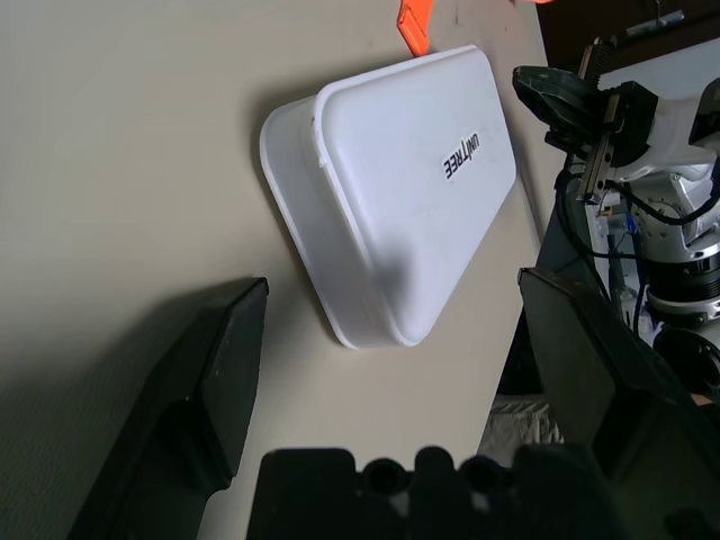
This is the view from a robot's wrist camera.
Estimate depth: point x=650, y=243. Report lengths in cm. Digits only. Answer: 41.4
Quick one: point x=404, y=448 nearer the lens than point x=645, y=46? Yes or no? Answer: Yes.
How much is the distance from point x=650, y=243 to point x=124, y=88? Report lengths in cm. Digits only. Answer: 45.5
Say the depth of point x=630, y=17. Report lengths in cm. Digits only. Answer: 194.0
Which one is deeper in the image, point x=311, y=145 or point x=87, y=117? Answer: point x=311, y=145
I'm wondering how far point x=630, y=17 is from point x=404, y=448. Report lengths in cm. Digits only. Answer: 242.4
